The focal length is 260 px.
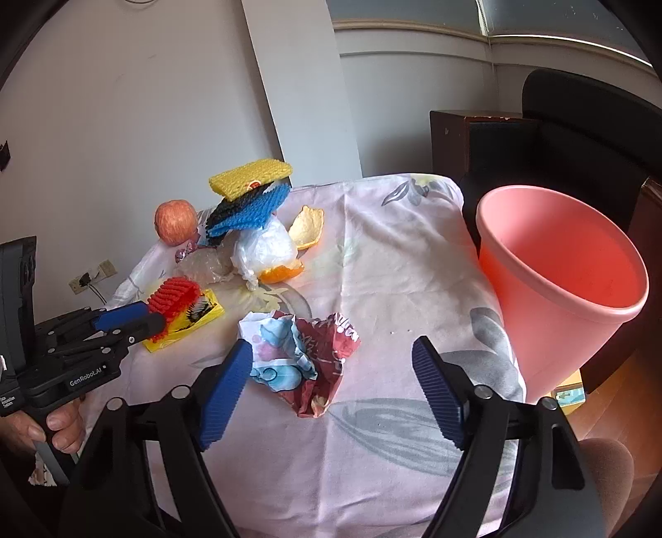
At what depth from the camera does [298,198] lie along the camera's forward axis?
387 mm

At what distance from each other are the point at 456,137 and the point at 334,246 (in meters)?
0.67

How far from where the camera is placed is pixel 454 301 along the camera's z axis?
0.19 metres

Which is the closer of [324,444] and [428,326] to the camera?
[324,444]

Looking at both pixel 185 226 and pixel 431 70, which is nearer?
pixel 185 226

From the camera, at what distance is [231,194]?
216mm

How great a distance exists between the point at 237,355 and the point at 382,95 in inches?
48.51

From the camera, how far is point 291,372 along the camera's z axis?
15.6cm

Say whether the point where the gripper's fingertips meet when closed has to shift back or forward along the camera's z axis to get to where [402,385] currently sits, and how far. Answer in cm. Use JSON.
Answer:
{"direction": "forward", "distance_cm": 2.1}

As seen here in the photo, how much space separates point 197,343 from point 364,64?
1196 millimetres

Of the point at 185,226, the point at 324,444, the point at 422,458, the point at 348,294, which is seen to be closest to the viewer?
the point at 422,458

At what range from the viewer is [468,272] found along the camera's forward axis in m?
0.20

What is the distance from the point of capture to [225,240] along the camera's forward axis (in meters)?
0.27

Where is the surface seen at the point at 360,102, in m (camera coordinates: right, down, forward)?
(0.127, -0.763, 0.955)

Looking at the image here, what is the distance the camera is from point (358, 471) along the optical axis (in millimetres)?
111

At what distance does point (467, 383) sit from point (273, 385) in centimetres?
11.8

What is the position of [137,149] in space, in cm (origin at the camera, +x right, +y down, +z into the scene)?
(-78.7, -49.8, 70.8)

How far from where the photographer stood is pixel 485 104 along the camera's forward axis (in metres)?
1.03

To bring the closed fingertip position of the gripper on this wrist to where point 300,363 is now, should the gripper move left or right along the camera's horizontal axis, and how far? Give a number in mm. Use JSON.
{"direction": "left", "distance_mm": 21}

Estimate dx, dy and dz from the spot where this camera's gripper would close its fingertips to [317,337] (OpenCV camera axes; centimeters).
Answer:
(-1.1, 0.7, 3.7)

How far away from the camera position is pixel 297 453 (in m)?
0.13

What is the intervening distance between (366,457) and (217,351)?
5.95 inches

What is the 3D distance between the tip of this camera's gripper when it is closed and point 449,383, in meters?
0.07

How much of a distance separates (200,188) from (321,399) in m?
1.02

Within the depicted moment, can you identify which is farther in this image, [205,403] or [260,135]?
[260,135]

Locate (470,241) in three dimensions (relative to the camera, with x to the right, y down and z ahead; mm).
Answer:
(142, -32, 233)

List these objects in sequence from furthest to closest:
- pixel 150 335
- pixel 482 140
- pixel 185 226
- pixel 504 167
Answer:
1. pixel 504 167
2. pixel 482 140
3. pixel 185 226
4. pixel 150 335
